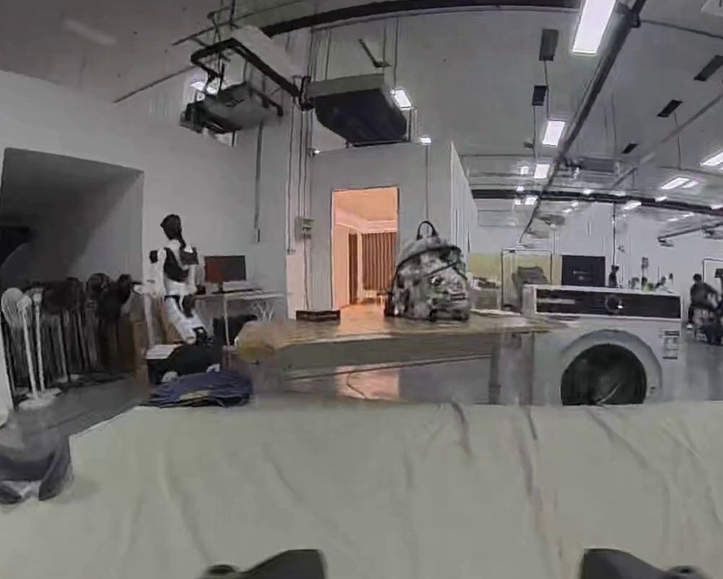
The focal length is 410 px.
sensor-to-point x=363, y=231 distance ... 7.07 metres
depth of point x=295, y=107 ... 6.39 metres
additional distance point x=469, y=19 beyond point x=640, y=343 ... 4.46 metres
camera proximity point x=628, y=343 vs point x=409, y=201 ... Point x=628, y=343
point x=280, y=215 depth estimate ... 6.34 metres
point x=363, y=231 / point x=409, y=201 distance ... 0.98 metres
